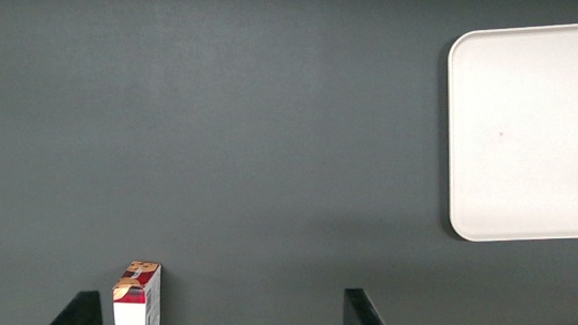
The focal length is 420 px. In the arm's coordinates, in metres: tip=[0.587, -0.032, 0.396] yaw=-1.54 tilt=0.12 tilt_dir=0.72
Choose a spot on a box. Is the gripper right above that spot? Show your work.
Box: pixel (138, 287)
Where the gripper would land: (261, 175)
Error right in the image ≈ -0.147 m
Error up in the image ≈ -0.127 m
Image right, in the arm's axes = (cos(yaw), sin(yaw)) = (cos(-1.54), sin(-1.54)) = (0.031, -1.000)
Image up, in the arm's axes = (-sin(yaw), cos(yaw)) = (1.000, 0.031)
Move = error right * image right + error up * image up = -0.147 * (0.031, -1.000) + (-0.127) * (1.000, 0.031) = (-0.132, 0.143) m
Target = tip + move = (0.587, -0.032) + (-0.132, 0.143) = (0.455, 0.111) m
Length of the move = sqrt((-0.132)^2 + 0.143^2) = 0.195 m
Lined up (within 0.02 m)? 0.195 >= 0.02, so no
